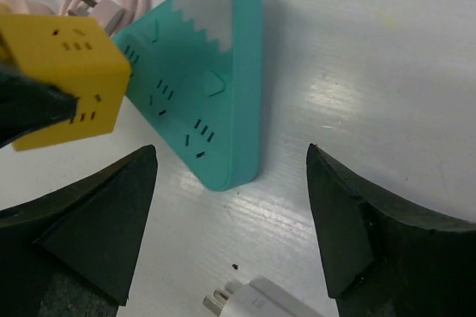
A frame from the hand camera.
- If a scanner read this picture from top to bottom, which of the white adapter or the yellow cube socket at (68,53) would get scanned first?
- the yellow cube socket
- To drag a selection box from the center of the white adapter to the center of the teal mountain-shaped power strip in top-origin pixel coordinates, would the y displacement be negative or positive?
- negative
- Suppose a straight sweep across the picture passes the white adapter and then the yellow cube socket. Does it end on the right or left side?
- left
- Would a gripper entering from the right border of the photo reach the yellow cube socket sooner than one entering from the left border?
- no
